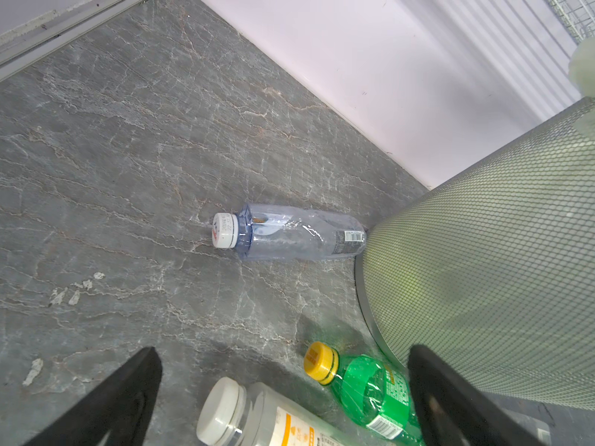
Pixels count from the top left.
To place a caption next to the yellow cap @ 322,356 inside the gap between the yellow cap @ 322,356 and the gripper, should it sit to the right or left of the yellow cap @ 322,356?
Left
Which gripper side, left or right, should face away from the yellow cap @ 322,356 for a sideways push, as the camera sees it?
Left
If the green yellow-capped bottle @ 369,387 slid steadily leftward across the picture while the white-capped bottle @ 270,231 stayed put, would their side-to-side gap shrink at first?
Yes
To line up the gripper with the green yellow-capped bottle @ 369,387, which way, left or right, should the green yellow-capped bottle @ 369,387 be moved in the camera's view?
Left
